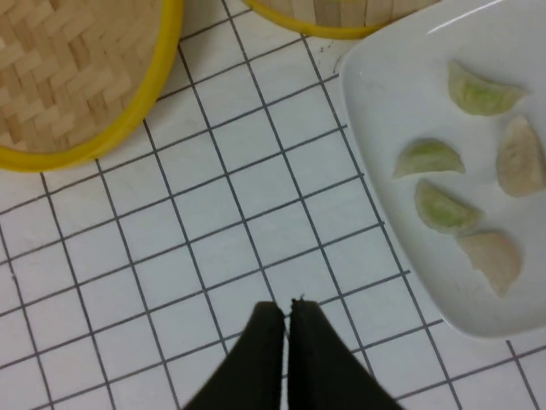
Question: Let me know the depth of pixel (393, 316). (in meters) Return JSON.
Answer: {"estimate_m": 0.366}

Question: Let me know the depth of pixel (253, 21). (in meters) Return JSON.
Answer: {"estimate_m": 0.412}

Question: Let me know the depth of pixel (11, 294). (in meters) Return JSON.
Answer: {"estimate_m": 0.411}

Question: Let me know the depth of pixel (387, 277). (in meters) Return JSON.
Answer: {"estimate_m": 0.370}

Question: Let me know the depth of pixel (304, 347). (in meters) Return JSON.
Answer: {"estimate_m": 0.092}

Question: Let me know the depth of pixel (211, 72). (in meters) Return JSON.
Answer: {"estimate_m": 0.411}

